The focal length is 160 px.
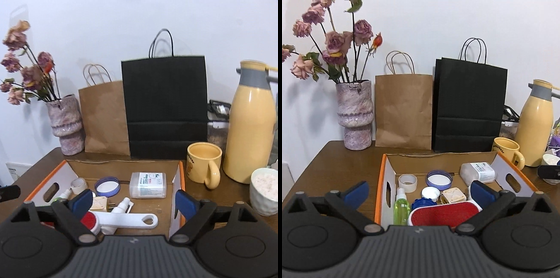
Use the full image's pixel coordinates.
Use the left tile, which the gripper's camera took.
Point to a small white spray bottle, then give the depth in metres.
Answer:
(122, 206), 0.309 metres

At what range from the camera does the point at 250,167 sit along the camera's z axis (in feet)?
1.077

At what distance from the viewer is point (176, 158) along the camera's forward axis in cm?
51.0

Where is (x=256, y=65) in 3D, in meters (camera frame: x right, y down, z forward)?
(0.268, -0.176, 0.262)

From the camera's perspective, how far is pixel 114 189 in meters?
0.381

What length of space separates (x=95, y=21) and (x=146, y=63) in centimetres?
31.1

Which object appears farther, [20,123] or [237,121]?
[20,123]

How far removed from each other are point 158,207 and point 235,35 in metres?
0.608

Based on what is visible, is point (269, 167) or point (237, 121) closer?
point (237, 121)

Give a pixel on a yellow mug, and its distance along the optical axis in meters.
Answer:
(203,164), 0.360 meters

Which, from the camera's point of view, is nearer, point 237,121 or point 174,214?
point 174,214

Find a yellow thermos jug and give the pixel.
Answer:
(251, 124)

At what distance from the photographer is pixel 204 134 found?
1.513 feet

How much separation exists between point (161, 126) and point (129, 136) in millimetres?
114

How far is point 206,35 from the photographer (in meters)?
0.428

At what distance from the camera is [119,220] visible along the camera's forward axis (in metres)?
0.260

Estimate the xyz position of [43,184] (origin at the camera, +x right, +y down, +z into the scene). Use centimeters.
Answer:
(-23.7, 10.7, 32.9)

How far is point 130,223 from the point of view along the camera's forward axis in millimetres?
255

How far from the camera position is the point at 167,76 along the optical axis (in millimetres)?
427

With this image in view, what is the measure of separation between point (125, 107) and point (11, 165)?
1156 millimetres
